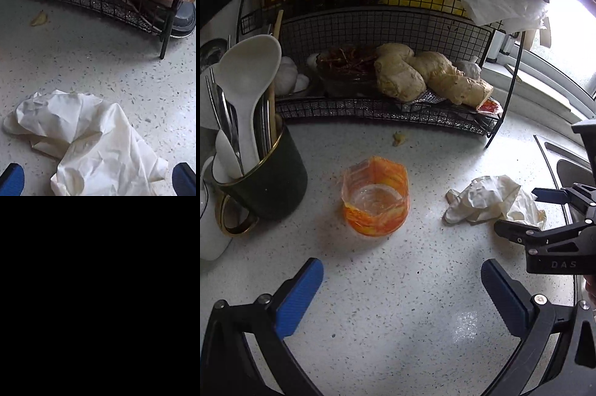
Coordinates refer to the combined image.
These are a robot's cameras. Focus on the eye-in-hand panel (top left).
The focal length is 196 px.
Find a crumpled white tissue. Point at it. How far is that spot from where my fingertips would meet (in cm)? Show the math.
Where the fingertips would meet: pixel (100, 163), depth ≈ 12.9 cm
Crumpled white tissue: pixel (96, 168), depth ≈ 11.3 cm
Ahead = object depth - fingertip depth = 11.3 - 12.9 = -1.6 cm
Right of the fingertips ≈ -0.2 cm
Down from the fingertips ≈ -0.2 cm
Distance = √(ahead² + right² + down²) = √((-1.6)² + (-0.2)² + (-0.2)²) = 1.6 cm
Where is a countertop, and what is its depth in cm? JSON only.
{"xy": [96, 58], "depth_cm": 17.8}
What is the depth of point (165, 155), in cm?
14.3
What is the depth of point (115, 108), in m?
0.124
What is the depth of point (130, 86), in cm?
16.6
